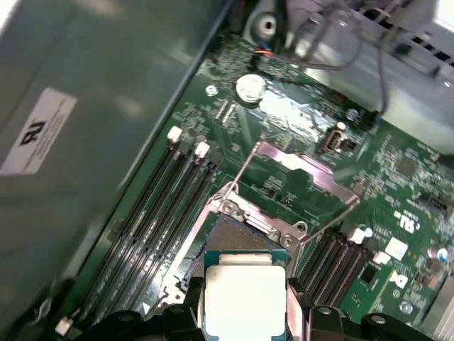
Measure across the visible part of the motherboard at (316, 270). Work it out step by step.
Actual size ~ 22.5 cm
Opposite edges: (139, 169), (415, 327)
Size in pixels = sqrt((415 - 139)**2 + (327 - 169)**2) = 318 px
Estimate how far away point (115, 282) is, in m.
0.194
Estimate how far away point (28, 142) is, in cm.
8.7
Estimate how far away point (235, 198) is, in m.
0.193
